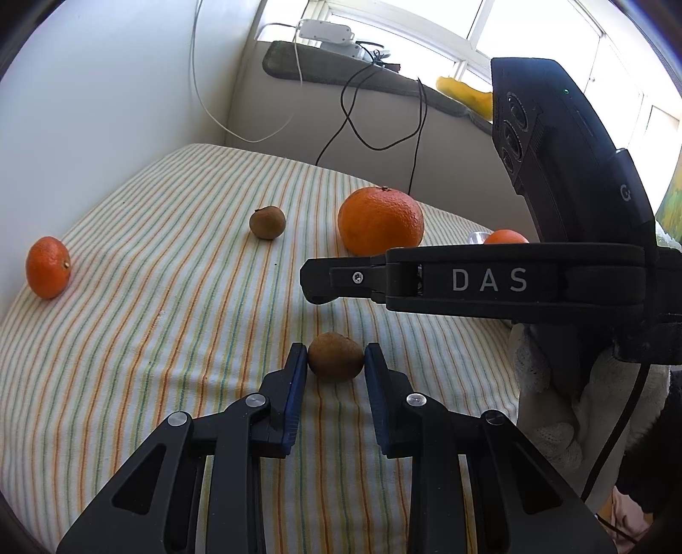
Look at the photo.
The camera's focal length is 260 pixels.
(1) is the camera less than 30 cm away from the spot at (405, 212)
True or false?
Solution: True.
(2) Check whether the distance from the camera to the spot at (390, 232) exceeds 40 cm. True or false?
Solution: False.
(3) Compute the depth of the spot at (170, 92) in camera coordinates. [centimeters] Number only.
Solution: 20.7
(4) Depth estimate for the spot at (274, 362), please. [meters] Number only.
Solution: 0.126
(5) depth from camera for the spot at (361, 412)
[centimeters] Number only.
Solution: 11.6
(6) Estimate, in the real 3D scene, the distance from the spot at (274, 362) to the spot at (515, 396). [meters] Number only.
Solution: 0.174
